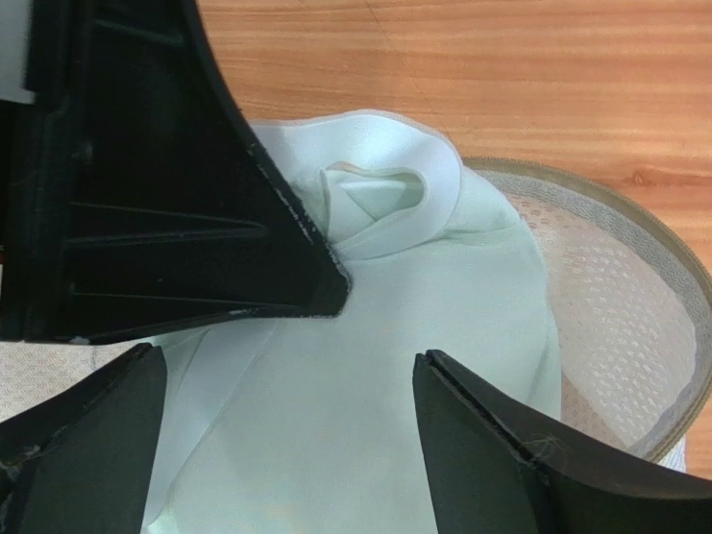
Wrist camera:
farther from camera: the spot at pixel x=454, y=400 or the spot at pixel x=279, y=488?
the spot at pixel x=279, y=488
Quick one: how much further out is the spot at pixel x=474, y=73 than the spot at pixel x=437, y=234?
12.3 cm
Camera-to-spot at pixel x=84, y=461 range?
9.1 cm
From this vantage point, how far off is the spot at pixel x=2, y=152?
9.7 cm
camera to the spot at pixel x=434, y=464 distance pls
12.8 cm
